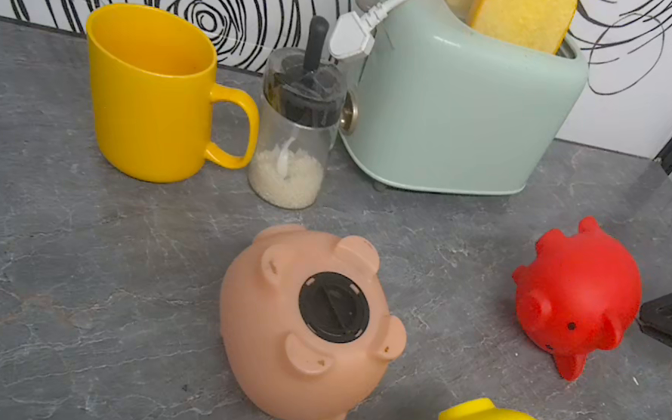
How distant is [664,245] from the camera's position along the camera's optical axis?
0.644 meters

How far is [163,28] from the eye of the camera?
453 millimetres

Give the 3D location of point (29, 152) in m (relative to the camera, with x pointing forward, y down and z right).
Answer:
(0.456, -0.033, -0.222)

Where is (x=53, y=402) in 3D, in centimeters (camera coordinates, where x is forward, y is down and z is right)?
(32.5, 10.9, -16.1)

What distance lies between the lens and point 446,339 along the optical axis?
1.407 ft

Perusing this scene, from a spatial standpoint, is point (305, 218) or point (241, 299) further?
point (305, 218)

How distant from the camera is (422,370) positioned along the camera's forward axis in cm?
39.9

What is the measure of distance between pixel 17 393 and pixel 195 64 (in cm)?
25.4

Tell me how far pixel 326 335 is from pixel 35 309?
0.195m

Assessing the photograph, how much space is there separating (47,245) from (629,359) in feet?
1.697

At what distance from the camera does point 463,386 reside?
0.399 metres

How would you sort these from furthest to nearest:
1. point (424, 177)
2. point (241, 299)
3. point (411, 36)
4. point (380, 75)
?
1. point (424, 177)
2. point (380, 75)
3. point (411, 36)
4. point (241, 299)

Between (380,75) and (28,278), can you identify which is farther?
(380,75)

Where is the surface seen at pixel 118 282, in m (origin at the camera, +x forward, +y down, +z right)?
(0.393, 0.052, -0.146)

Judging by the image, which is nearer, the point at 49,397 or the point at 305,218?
the point at 49,397

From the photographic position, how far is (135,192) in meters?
0.455

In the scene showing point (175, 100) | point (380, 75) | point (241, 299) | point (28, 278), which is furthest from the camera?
point (380, 75)

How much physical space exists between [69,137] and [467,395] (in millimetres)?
376

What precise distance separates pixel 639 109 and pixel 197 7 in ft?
2.117

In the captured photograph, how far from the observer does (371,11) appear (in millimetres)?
450

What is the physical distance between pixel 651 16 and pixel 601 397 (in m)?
0.524

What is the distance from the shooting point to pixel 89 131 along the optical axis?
1.602 ft

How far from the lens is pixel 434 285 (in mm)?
471
